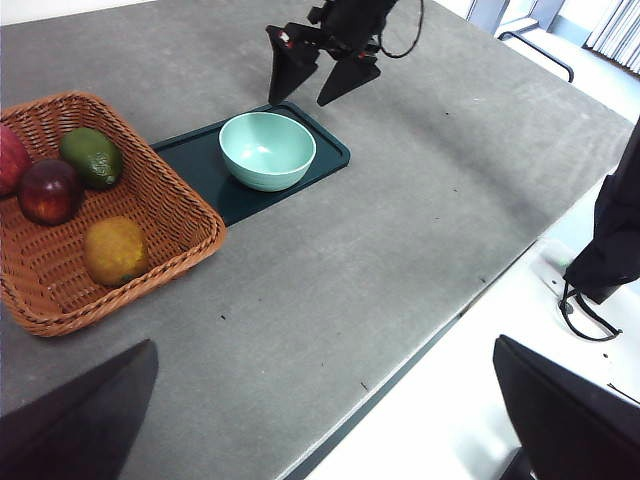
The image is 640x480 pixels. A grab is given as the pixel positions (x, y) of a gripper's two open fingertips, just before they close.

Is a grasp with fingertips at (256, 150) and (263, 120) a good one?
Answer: Yes

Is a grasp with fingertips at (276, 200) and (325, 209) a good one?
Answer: No

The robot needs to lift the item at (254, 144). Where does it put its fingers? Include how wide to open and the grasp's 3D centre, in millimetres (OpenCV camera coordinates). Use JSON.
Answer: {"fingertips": [[281, 165], [328, 173]], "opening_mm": 62, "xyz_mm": [-30, -94, 598]}

